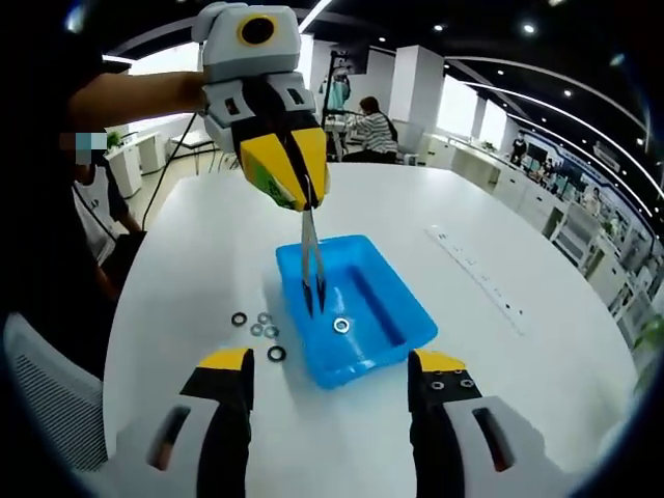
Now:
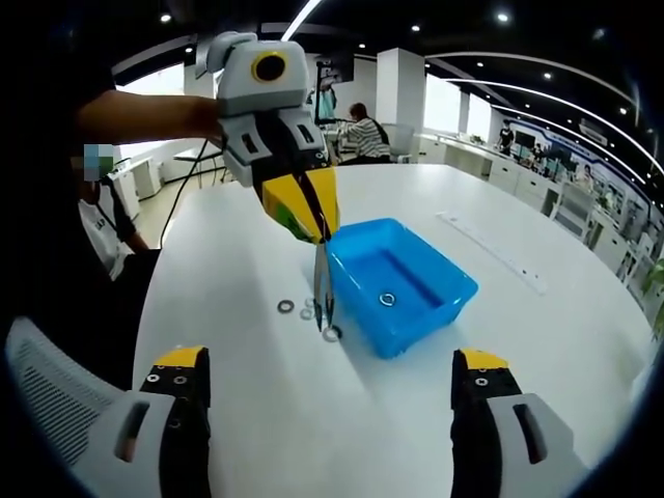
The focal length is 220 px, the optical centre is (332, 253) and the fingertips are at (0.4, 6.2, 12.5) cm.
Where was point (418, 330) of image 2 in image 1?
[366, 367]
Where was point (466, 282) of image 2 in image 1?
[426, 323]
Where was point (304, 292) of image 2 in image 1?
[259, 306]
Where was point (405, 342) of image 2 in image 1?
[348, 378]
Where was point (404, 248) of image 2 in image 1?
[371, 270]
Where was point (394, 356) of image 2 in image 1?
[334, 389]
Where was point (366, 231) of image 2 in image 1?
[335, 248]
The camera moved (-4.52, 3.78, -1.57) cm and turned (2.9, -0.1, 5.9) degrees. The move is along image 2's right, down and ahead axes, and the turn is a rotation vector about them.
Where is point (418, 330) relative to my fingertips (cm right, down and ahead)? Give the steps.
Same point in image 1: (366, 367)
Lens distortion: too large to triangulate
Depth ≈ 16.1 cm
Right of the camera ≈ 7.0 cm
Down from the camera ≈ 6.2 cm
From the fingertips = (right, down, depth) - fingertips = (7.0, 6.2, 16.1) - (0.4, 6.2, 12.5) = (6.6, 0.0, 3.6) cm
Between the fingers? no
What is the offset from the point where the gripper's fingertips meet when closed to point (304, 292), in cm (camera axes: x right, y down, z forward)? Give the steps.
Same point in image 1: (259, 306)
Lens distortion: too large to triangulate
Depth ≈ 26.2 cm
Right of the camera = (x - centre x) × depth / focal length = (304 - 332) × 26.2 / 220 = -3.3 cm
Down from the camera = (y - centre y) × depth / focal length = (292 - 253) × 26.2 / 220 = 4.6 cm
From the fingertips = (right, down, depth) - fingertips = (-3.3, 4.6, 26.2) - (0.4, 6.2, 12.5) = (-3.7, -1.6, 13.7) cm
Between the fingers? no
